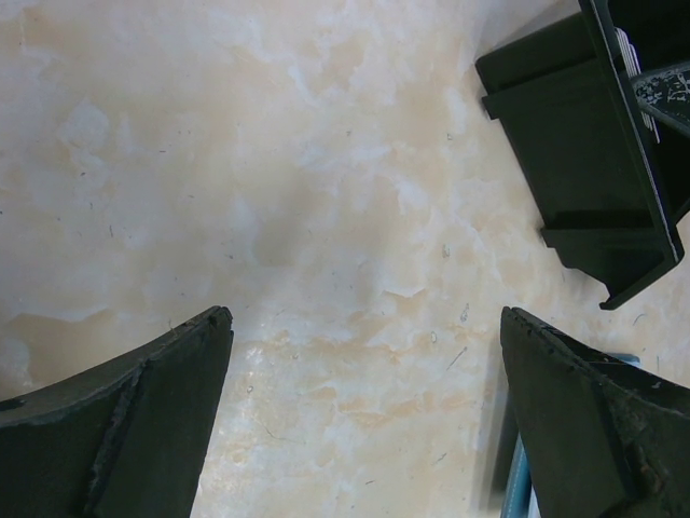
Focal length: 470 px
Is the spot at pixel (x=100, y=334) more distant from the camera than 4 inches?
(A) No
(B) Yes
B

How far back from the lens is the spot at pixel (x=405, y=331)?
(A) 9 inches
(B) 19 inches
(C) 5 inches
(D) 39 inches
A

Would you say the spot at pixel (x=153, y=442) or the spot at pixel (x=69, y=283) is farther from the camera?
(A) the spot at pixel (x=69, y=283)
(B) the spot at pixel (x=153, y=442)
A

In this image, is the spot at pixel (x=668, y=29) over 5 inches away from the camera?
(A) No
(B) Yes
B

